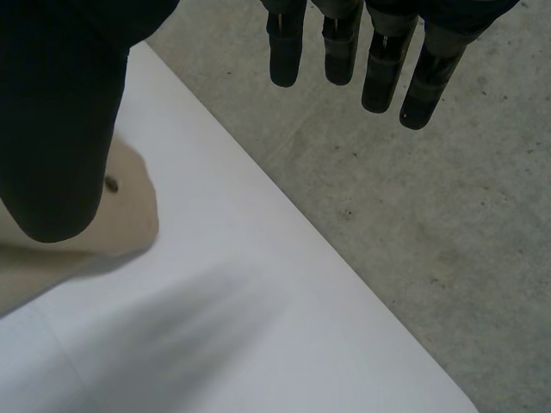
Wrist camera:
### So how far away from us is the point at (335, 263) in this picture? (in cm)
66.2 cm.

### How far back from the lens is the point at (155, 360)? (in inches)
11.3 in.

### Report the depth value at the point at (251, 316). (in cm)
40.0 cm.

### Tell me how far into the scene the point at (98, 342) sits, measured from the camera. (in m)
0.270 m.

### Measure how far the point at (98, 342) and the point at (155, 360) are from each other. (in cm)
4.9 cm.

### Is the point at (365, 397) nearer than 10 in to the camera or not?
No.

